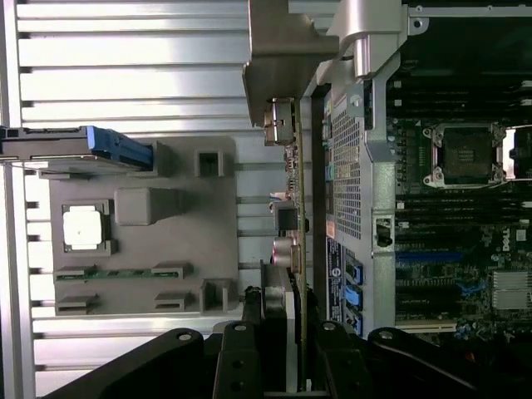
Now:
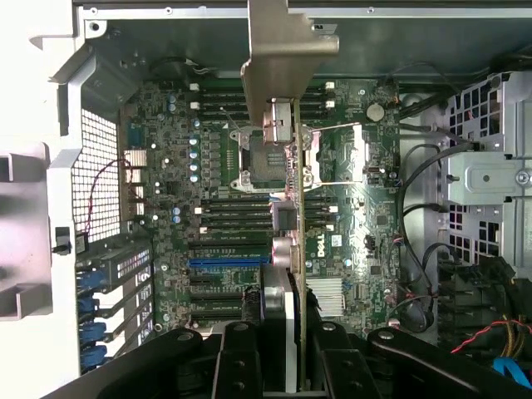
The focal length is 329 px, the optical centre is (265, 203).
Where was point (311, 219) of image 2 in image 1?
[497, 214]
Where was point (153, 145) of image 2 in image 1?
hidden
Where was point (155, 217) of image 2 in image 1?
hidden
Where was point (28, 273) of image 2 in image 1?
[214, 268]
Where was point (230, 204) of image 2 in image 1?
[421, 199]
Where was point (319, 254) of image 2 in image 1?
[504, 248]
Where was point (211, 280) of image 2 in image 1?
[401, 274]
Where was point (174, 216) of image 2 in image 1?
hidden
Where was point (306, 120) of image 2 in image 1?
[494, 118]
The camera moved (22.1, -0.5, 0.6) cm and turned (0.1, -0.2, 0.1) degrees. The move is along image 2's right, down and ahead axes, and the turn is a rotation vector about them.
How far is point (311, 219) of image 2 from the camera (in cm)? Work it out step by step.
In image 1: (497, 214)
Lens distortion: small
Corrected for the turn = (497, 214) rotated by (-0.1, 0.2, -0.1) degrees = (499, 214)
Parallax in x = 499 - 311 = 188 px
Pixels from centre = 499 - 265 = 234 px
Depth = (focal length * move right - pixels from centre * move ahead) / parallax = (329 * 22.1 - 234 * 0.6) / 188 = (7270.9 - 140.4) / 188 = 7130.5 / 188 = 37.9 cm
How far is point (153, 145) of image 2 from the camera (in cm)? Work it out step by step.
In image 1: hidden, so can't triangulate
Depth by eye ~ 35.7 cm
